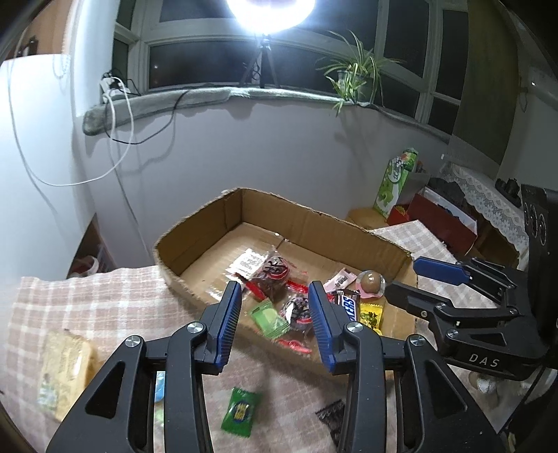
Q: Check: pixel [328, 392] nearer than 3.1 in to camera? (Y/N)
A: N
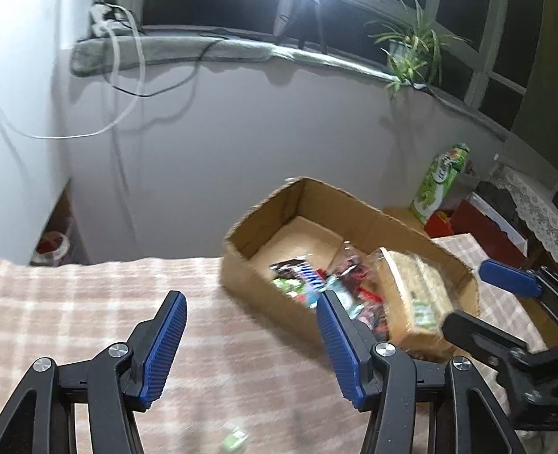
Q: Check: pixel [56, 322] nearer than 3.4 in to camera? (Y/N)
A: N
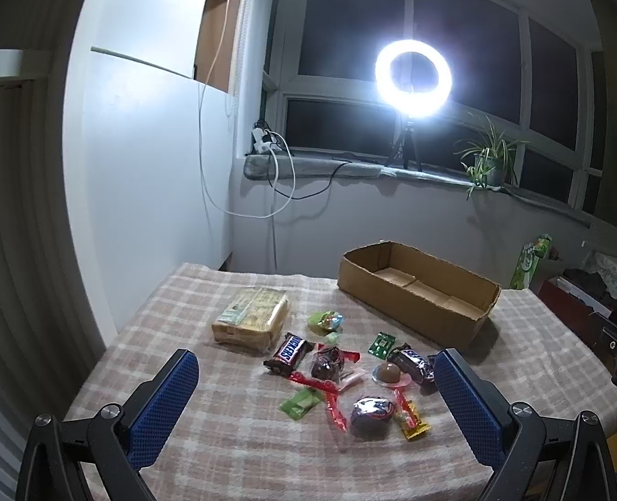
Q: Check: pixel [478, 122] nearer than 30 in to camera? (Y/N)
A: N
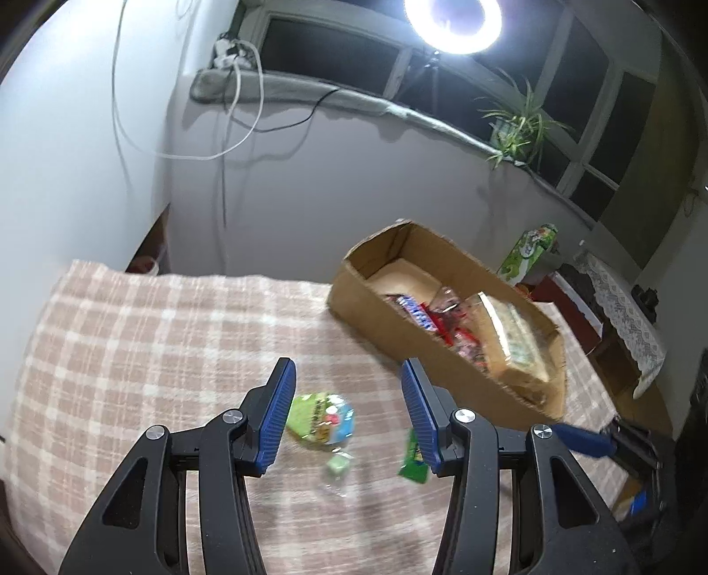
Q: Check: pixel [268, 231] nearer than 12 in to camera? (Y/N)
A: N
